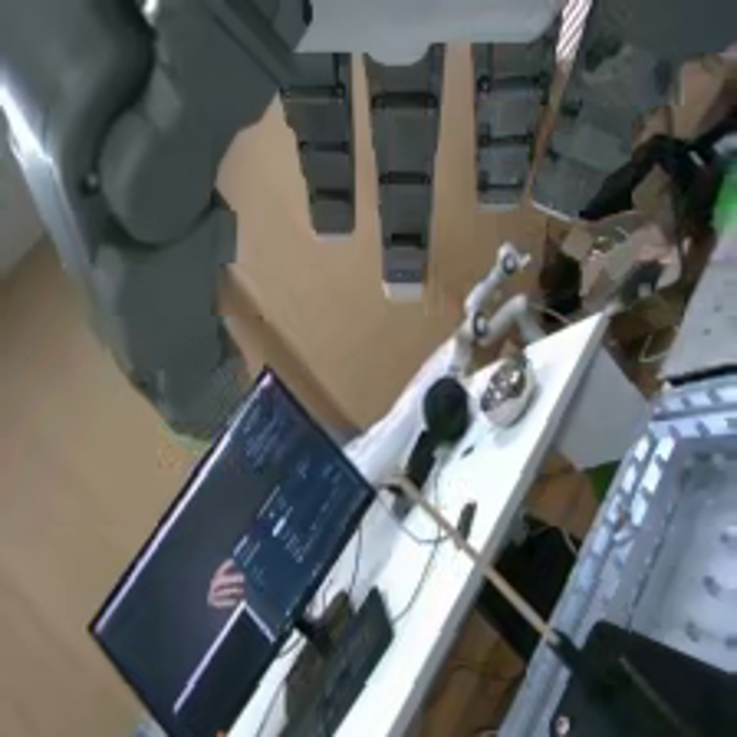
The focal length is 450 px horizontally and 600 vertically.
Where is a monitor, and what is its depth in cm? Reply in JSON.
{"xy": [274, 498], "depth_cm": 97.6}
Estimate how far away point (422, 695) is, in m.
0.62
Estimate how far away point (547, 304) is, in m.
3.13
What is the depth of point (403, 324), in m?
2.68
